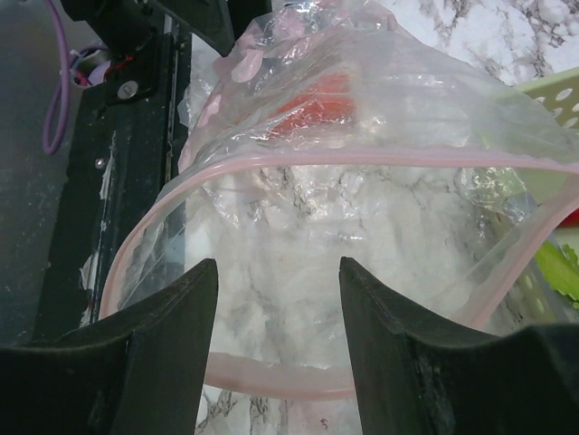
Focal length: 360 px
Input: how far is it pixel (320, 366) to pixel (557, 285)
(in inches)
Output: 6.0 in.
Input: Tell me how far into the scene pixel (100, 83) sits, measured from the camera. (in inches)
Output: 18.0 in.
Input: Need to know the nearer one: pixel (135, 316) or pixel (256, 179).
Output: Pixel (135, 316).
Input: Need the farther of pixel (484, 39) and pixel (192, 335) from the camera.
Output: Pixel (484, 39).
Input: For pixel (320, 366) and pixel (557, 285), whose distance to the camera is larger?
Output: Pixel (320, 366).
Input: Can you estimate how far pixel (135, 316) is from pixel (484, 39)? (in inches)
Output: 14.7 in.
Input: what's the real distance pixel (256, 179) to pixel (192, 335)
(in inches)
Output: 9.1 in.
